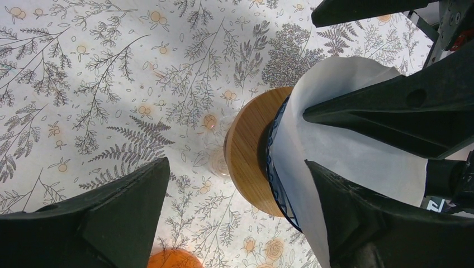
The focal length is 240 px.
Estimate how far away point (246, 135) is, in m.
0.173
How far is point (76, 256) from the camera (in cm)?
6.6
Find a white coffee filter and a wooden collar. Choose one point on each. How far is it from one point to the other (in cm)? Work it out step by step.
White coffee filter: at (346, 151), depth: about 15.3 cm
Wooden collar: at (252, 161), depth: about 17.4 cm
Offset across the image: about 5.9 cm
Depth offset = 17.4 - 15.3 = 2.1 cm
Total distance = sqrt(offset across the image^2 + depth offset^2) = sqrt(5.9^2 + 2.1^2) = 6.3 cm
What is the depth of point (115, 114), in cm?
28.1
